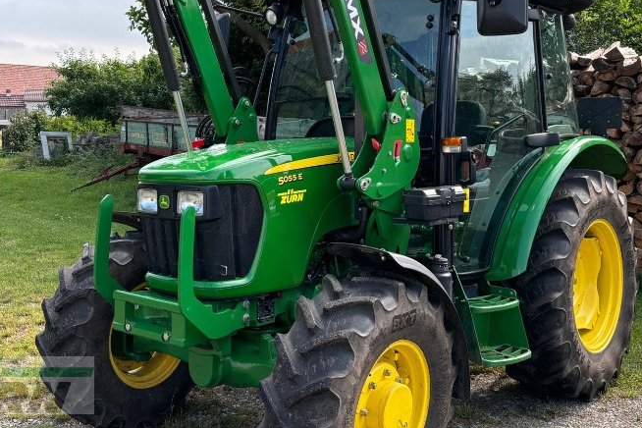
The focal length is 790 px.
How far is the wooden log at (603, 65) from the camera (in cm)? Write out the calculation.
Edge pixels: (593, 60), (612, 70)
True size ~ 20.2 cm
Apparent size = sqrt((612 - 593)**2 + (70 - 60)**2) = 21 px
Distance from the camera = focal length * true size / apparent size = 790 * 20.2 / 21 = 759.9 cm
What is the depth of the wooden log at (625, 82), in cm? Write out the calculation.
Edge pixels: (614, 80), (637, 85)
True size ~ 21.2 cm
Apparent size = sqrt((637 - 614)**2 + (85 - 80)**2) = 24 px
Distance from the camera = focal length * true size / apparent size = 790 * 21.2 / 24 = 697.8 cm
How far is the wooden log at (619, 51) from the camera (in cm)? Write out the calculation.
Edge pixels: (610, 45), (636, 57)
True size ~ 26.3 cm
Apparent size = sqrt((636 - 610)**2 + (57 - 45)**2) = 29 px
Distance from the camera = focal length * true size / apparent size = 790 * 26.3 / 29 = 716.4 cm
